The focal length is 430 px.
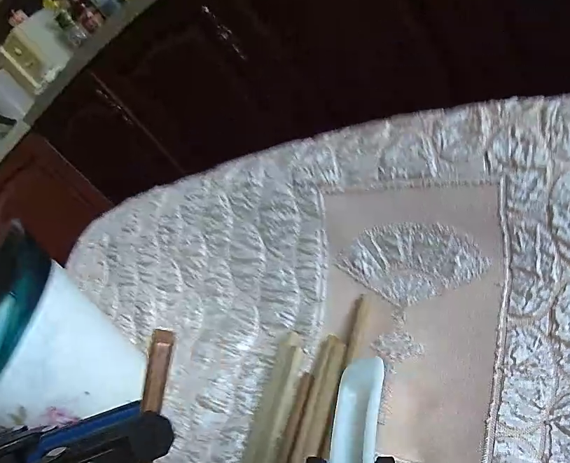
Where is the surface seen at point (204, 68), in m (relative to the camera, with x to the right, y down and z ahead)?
(-0.181, -0.369, 0.904)

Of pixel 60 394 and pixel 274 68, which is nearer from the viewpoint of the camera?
pixel 60 394

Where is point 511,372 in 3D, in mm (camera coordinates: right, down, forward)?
(89, 52, 147)

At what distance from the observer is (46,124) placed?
1181 millimetres

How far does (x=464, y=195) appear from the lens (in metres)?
0.19

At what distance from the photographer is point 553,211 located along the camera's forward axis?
16.0cm

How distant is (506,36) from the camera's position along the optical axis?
615 mm

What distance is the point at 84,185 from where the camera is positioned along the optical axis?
1.34 metres

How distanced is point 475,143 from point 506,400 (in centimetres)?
11.8

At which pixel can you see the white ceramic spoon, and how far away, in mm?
(354, 426), 108 mm

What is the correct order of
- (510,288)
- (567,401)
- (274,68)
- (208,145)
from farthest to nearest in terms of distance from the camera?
(208,145) → (274,68) → (510,288) → (567,401)

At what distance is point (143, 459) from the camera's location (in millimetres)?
142

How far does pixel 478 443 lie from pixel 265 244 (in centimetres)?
17.0

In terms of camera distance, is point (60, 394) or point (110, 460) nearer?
point (110, 460)

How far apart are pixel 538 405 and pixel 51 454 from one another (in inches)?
7.09

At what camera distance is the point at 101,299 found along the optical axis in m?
0.37

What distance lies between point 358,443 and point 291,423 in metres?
0.10

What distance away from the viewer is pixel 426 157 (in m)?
0.21
